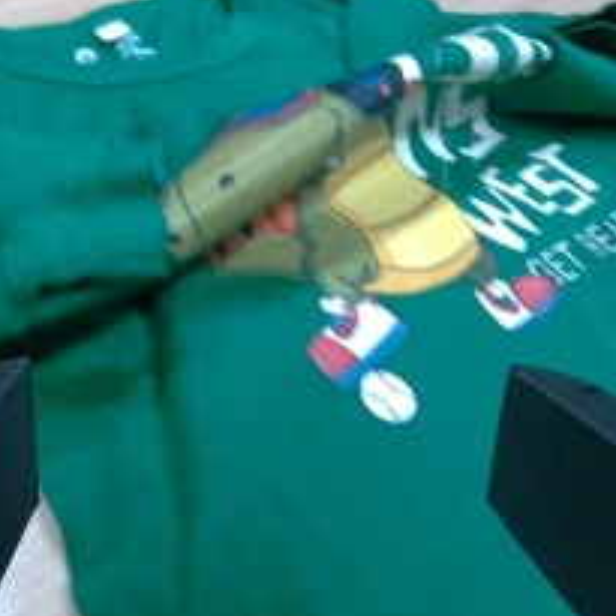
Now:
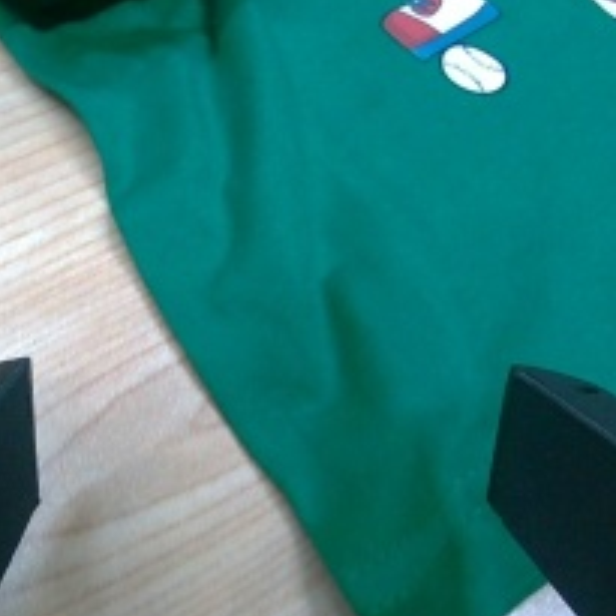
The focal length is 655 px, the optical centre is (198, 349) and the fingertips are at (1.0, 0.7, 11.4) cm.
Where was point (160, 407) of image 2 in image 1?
out of view
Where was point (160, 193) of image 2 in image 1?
[115, 564]
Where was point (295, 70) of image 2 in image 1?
[232, 411]
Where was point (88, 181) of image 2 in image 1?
[51, 550]
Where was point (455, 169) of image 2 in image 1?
[375, 511]
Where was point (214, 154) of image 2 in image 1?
[162, 515]
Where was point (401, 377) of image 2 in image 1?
out of view
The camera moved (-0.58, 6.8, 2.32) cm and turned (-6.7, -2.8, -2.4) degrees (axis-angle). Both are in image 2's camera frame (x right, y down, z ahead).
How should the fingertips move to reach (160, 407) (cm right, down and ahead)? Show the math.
Match in image 1: out of view, so can't triangulate
Estimated depth ~ 12.2 cm
Right of the camera = (x - centre x) * depth / focal length = (160 - 198) * 12.2 / 655 = -0.7 cm
Down from the camera = (y - centre y) * depth / focal length = (407 - 349) * 12.2 / 655 = 1.1 cm
Offset = (right, down, depth) - fingertips = (-0.7, 1.1, 12.2) - (1.0, 0.7, 11.4) = (-1.7, 0.4, 0.8) cm
Would closing now pinch that exact spot? maybe
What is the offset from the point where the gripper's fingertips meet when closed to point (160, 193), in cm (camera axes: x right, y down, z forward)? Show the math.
Match in image 1: (115, 564)
Lens distortion: small
Corrected for the turn = (115, 564) rotated by (6.7, 2.8, 2.4) degrees = (142, 478)
Parallax in y = 478 - 193 = 285 px
Pixels from centre = 478 - 349 = 129 px
Depth = (focal length * move down - pixels from centre * move ahead) / parallax = (655 * 6.8 - 129 * 2.32) / 285 = (4454 - 299.28) / 285 = 4154.72 / 285 = 14.6 cm
Right of the camera = (x - centre x) * depth / focal length = (160 - 198) * 14.6 / 655 = -0.8 cm
Down from the camera = (y - centre y) * depth / focal length = (193 - 349) * 14.6 / 655 = -3.5 cm
Offset = (right, down, depth) - fingertips = (-0.8, -3.5, 14.6) - (1.0, 0.7, 11.4) = (-1.8, -4.2, 3.2) cm
Would closing now pinch that exact spot? no
